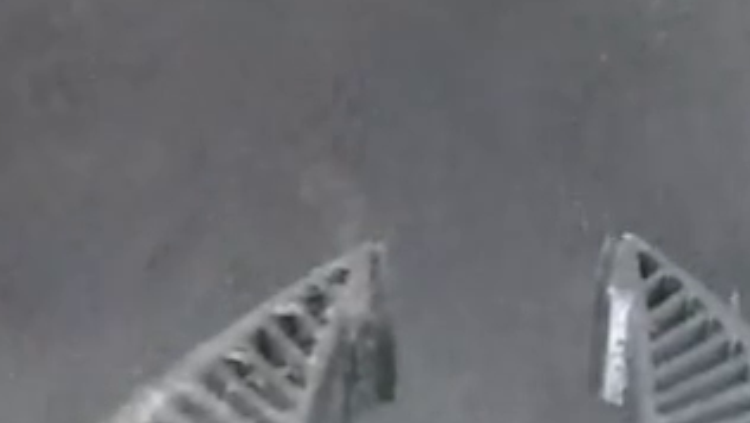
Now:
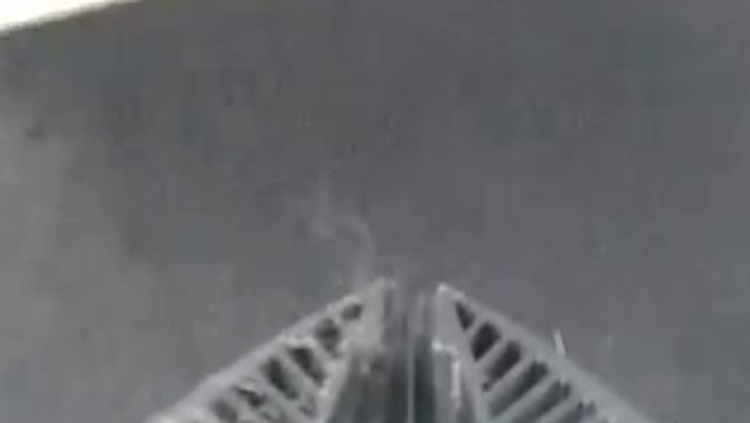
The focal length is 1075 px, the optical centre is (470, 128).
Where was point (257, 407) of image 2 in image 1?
on the gripper
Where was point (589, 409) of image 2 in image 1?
on the gripper
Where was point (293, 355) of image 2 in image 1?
on the gripper
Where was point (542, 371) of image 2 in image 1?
on the gripper
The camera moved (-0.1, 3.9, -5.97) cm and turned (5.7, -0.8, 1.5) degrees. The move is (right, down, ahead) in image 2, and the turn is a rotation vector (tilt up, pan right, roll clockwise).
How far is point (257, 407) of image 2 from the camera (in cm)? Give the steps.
Same point in image 1: it moves with the camera, so can't triangulate
Estimated depth ~ 10.5 cm
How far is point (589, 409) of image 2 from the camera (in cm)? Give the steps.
Same point in image 1: it moves with the camera, so can't triangulate
Estimated depth ~ 10.4 cm
